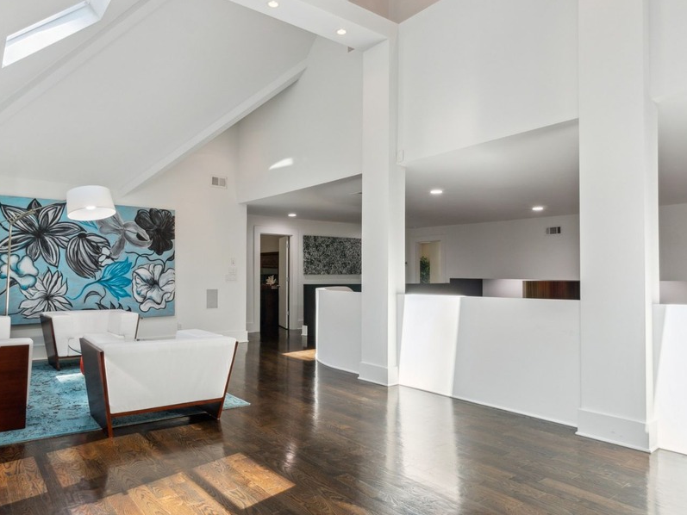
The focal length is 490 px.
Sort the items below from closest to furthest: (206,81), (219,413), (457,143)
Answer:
(219,413), (457,143), (206,81)

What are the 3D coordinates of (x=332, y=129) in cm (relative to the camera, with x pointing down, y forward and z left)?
(-173, 673, 18)

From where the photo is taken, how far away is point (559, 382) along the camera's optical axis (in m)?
4.28

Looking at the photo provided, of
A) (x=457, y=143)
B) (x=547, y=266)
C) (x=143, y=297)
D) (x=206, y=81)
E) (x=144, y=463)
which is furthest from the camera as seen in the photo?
(x=547, y=266)

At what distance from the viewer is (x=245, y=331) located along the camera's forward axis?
894 centimetres

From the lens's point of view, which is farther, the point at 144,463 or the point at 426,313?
the point at 426,313

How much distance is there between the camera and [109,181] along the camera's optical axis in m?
7.42

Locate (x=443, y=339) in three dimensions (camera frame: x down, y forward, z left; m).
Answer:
(0.85, 5.19, -1.01)

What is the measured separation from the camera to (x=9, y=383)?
344 centimetres

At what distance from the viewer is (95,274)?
7251mm

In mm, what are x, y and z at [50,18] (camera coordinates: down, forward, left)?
(-2172, 4297, 2668)

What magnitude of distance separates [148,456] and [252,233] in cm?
706

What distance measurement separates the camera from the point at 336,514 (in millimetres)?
2495

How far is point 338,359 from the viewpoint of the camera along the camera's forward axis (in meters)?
6.39

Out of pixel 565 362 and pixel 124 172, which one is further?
pixel 124 172

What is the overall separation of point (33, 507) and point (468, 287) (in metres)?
7.09

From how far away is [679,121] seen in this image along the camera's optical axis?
421cm

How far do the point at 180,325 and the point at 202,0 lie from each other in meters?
5.09

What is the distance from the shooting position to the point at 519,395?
454 cm

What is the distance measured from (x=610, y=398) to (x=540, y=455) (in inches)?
30.3

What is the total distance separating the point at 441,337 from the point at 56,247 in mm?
5613

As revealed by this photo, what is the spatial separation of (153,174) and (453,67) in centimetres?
465

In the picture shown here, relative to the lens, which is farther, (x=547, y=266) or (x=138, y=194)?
(x=547, y=266)
